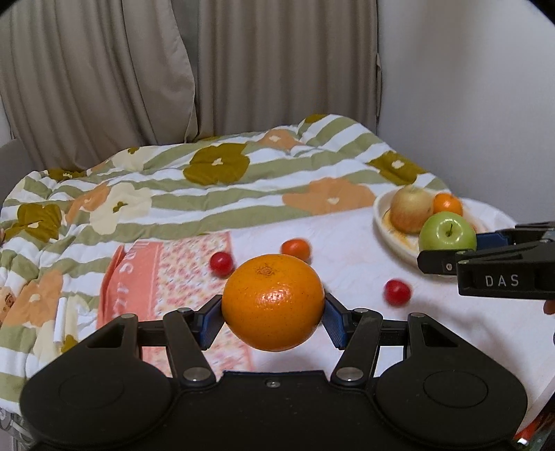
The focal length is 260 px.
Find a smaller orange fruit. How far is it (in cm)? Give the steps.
Pixel: (297, 248)
Endpoints: (283, 243), (310, 252)
Size in pixels = √((310 - 283)² + (252 - 243)²) = 28 px
True size ≈ 3.6 cm
Depth = focal length · true size / size in pixels = 260 · 3.6 / 28 = 33.4 cm
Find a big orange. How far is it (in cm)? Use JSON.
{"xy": [272, 299], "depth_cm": 12.0}
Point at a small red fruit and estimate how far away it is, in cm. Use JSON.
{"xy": [398, 293], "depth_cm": 26.3}
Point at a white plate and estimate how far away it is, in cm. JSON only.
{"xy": [484, 217], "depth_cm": 38.6}
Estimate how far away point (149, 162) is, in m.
1.042
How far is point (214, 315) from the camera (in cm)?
12.1
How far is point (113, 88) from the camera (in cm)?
91.4
